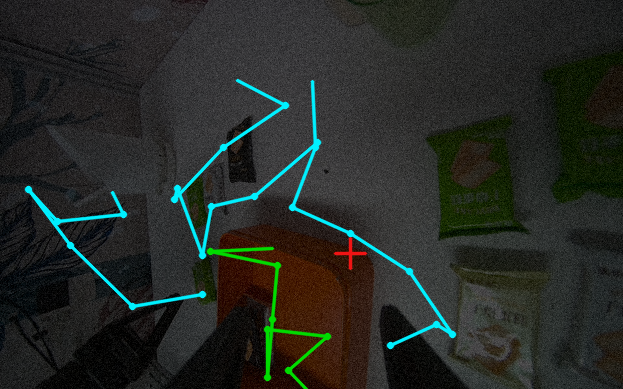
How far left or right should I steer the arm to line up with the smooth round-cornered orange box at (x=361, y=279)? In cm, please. right by 4.4 cm
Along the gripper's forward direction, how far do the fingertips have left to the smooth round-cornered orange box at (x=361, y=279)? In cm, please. 7.9 cm
